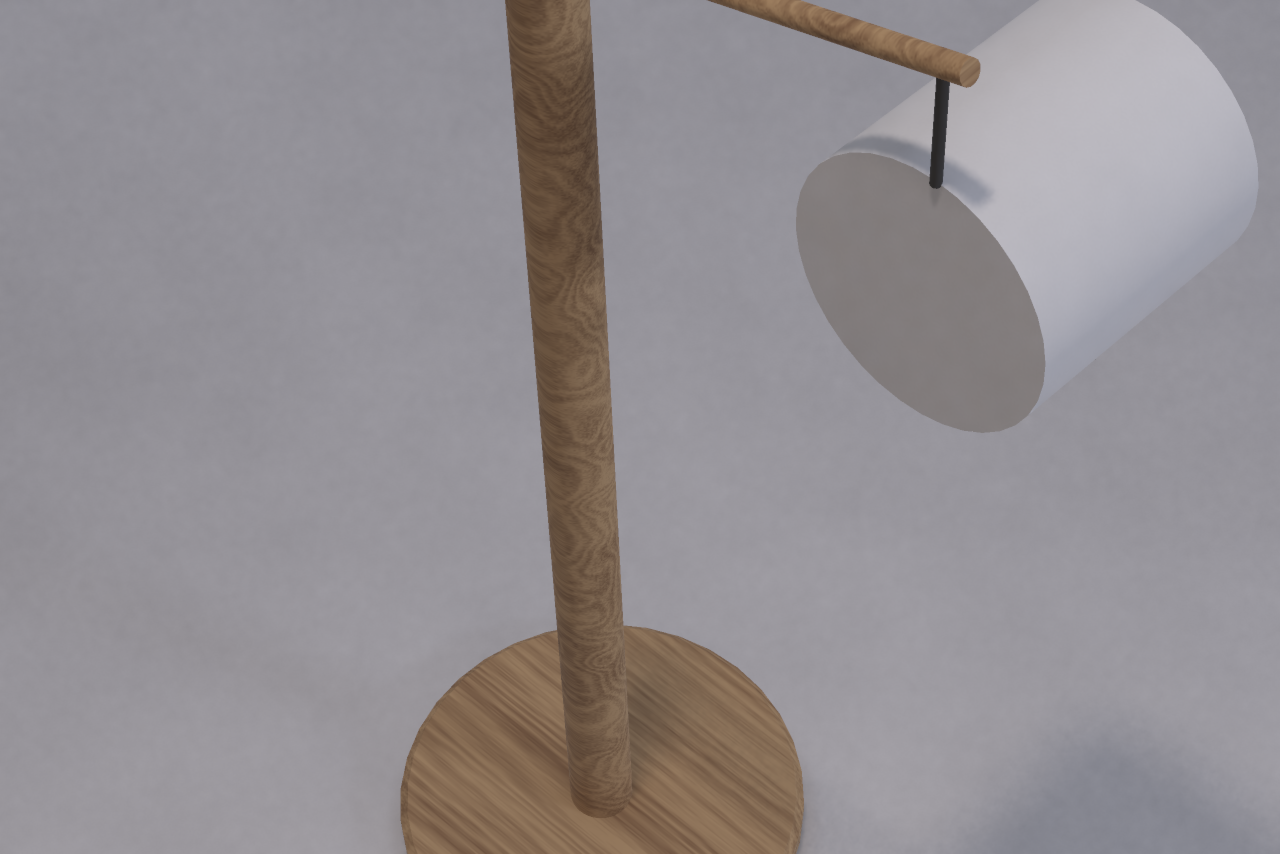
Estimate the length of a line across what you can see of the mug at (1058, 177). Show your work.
Actual size ≈ 12.4 cm
Opposite edges: (850, 350), (1206, 56)
Size in pixels = √((1206 − 850)² + (350 − 56)²) = 462 px
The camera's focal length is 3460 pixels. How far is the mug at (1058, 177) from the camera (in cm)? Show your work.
Distance from the camera = focal length × actual size ÷ size in pixels = 3460 × 12.4 ÷ 462 = 92.9 cm
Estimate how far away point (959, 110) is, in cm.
89.7
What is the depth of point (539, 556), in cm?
139.9
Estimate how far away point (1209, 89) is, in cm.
91.4
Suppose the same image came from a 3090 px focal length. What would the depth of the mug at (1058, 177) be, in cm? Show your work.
Distance from the camera = focal length × actual size ÷ size in pixels = 3090 × 12.4 ÷ 462 = 82.9 cm
